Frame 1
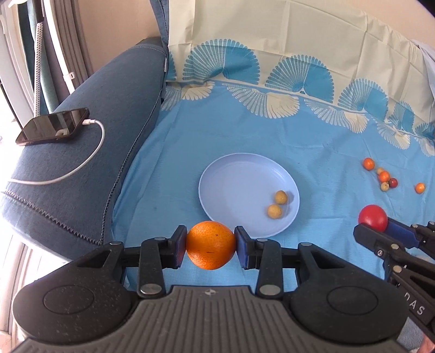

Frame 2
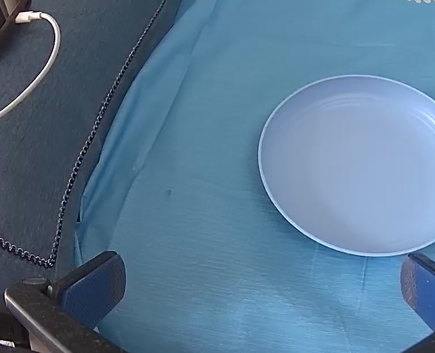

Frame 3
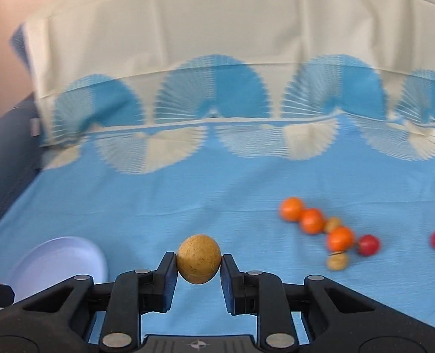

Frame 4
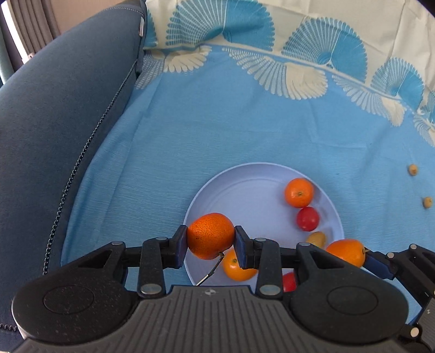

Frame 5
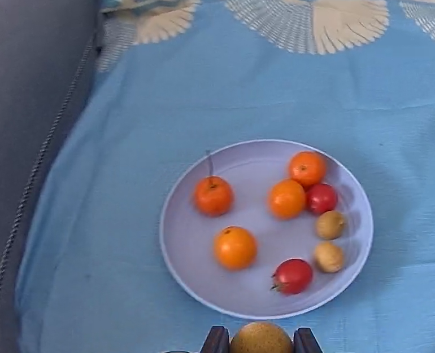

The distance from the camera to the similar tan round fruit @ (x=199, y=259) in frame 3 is 0.125 metres.
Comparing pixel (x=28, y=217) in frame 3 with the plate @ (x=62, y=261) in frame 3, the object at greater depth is pixel (x=28, y=217) in frame 3.
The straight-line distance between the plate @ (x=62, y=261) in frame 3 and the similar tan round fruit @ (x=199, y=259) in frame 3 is 0.353 metres.
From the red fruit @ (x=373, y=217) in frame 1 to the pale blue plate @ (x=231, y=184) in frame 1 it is 0.282 metres.
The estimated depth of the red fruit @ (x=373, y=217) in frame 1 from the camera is 0.132 metres.
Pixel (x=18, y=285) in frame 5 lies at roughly 0.380 metres from the camera.
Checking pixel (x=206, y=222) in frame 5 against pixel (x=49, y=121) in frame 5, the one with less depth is pixel (x=206, y=222) in frame 5.
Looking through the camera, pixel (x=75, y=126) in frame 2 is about 0.356 metres away.
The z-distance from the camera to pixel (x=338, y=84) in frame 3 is 0.554 metres.
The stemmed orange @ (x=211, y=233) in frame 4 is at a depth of 0.126 metres.
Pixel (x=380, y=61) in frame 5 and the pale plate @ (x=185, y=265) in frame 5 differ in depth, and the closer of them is the pale plate @ (x=185, y=265) in frame 5.
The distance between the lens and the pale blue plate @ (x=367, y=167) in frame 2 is 0.360 metres.
